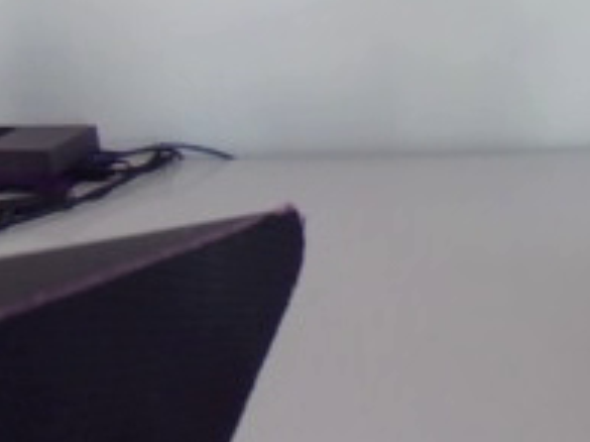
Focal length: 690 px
The camera depth at pixel (346,273) is 21.4 inches.
By my estimate, pixel (337,304) is 19.7 inches from the camera.
The camera is separated from pixel (364,346) by 17.6 inches.
The nearer to the camera, of pixel (373,225) and pixel (425,95), is pixel (373,225).
Relative to the camera, pixel (183,364) sits at a depth of 3.3 inches.
The range from the camera to pixel (346,98) is 32.0 inches.
The estimated distance from pixel (183,364) to pixel (364,346) is 14.7 inches.
